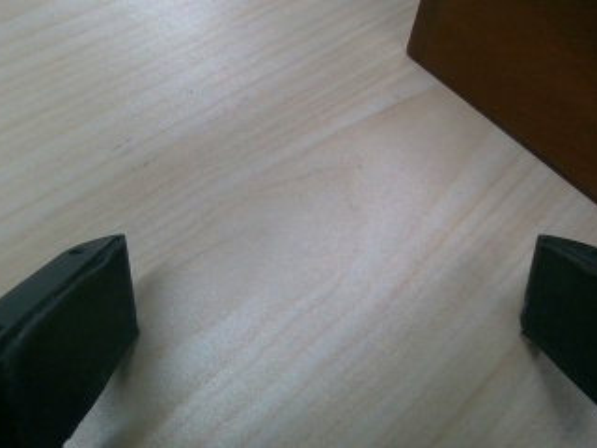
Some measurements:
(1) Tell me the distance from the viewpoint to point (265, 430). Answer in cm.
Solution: Its depth is about 9.4 cm.
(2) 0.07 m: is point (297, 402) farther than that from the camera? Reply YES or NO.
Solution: YES
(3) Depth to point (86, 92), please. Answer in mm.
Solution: 138 mm from the camera.
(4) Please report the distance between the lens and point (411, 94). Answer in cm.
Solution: It's roughly 14.0 cm from the lens.
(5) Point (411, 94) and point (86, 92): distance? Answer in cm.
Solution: Somewhere around 11.2 cm.
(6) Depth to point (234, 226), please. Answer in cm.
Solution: 11.7 cm.
